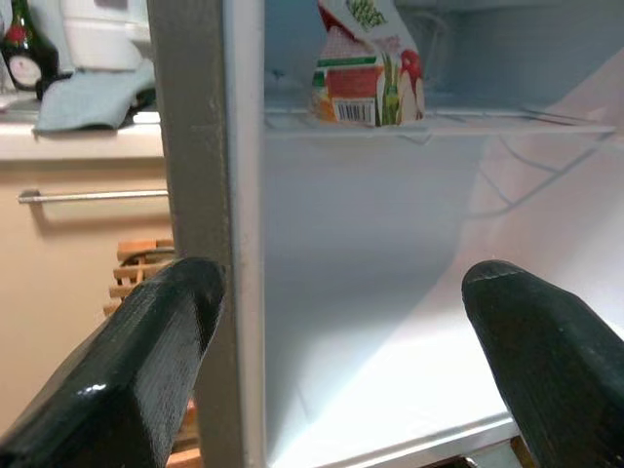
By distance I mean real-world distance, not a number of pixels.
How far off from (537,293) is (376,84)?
0.661 feet

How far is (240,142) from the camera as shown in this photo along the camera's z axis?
14.0cm

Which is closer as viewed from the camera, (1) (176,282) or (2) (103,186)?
(1) (176,282)

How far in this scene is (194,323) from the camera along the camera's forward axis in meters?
0.081

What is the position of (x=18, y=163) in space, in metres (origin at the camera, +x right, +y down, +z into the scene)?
(-0.362, -0.088, 0.484)

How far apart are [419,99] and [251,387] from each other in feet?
0.726

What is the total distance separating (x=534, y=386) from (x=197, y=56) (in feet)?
0.413

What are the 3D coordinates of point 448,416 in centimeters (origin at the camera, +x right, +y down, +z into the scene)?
(9.7, 13.0, 28.2)

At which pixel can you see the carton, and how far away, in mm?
(366, 63), 245 mm

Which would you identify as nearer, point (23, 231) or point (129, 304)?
point (129, 304)

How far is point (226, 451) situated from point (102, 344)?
0.178 meters

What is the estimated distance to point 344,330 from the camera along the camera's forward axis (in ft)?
1.171

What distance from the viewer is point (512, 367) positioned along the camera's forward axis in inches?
3.13

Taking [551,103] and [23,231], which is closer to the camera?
[551,103]

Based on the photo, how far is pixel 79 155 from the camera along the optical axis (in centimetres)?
48.9

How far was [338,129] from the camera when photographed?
0.881 ft

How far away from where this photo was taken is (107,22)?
2.265 feet

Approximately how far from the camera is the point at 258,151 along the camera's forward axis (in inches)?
5.68
